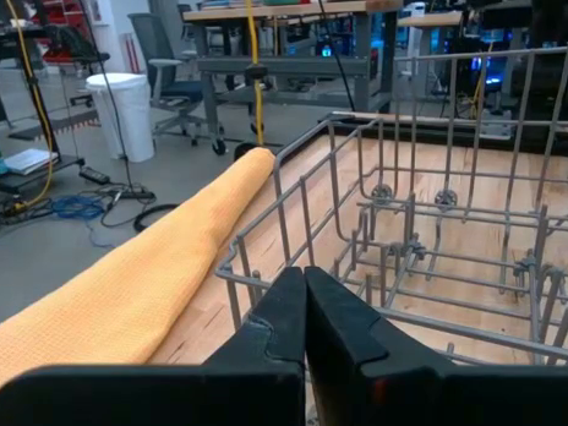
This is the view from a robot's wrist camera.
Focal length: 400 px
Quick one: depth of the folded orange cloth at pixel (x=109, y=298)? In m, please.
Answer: roughly 0.32 m
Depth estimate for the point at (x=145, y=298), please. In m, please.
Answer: roughly 0.32 m
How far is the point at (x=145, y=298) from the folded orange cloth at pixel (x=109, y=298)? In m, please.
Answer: roughly 0.03 m
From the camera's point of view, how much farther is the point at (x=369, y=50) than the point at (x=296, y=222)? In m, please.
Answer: roughly 1.67 m
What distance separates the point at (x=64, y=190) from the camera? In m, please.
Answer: roughly 2.64 m
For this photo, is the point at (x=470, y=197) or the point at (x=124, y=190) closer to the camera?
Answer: the point at (x=470, y=197)
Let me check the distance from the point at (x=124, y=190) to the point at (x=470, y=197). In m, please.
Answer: roughly 2.45 m
